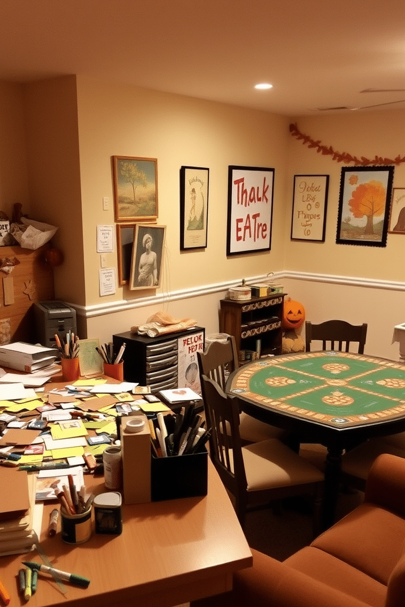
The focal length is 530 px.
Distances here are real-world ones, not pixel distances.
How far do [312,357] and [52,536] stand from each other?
2327 mm

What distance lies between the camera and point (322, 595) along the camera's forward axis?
4.54 feet

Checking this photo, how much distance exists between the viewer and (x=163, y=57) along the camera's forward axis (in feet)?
9.68

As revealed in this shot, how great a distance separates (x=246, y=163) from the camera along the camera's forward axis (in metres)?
4.96

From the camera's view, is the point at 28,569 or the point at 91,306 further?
the point at 91,306

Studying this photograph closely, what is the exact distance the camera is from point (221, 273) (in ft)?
16.1

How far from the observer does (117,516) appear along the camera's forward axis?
136cm

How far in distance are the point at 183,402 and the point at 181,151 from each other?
2.67m

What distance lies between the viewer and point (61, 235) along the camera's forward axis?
12.4 feet

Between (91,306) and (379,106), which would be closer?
(91,306)

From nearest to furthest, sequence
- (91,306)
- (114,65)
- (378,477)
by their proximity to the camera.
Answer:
(378,477) → (114,65) → (91,306)

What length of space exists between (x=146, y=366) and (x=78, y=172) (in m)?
1.39

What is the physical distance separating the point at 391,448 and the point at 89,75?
2890 mm

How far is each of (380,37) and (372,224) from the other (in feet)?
8.80

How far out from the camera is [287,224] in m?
5.65

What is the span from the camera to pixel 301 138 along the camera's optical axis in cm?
536

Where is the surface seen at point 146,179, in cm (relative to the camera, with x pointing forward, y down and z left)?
(399, -93, 42)

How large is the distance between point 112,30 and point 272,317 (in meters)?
3.30

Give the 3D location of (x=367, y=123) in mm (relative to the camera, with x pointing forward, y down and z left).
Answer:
(4914, -1663, -1524)

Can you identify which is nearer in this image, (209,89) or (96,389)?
(96,389)

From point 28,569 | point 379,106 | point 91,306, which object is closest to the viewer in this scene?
point 28,569

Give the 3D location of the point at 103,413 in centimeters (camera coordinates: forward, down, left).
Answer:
(207, 43, 39)

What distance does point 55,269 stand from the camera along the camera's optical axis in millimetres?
3891
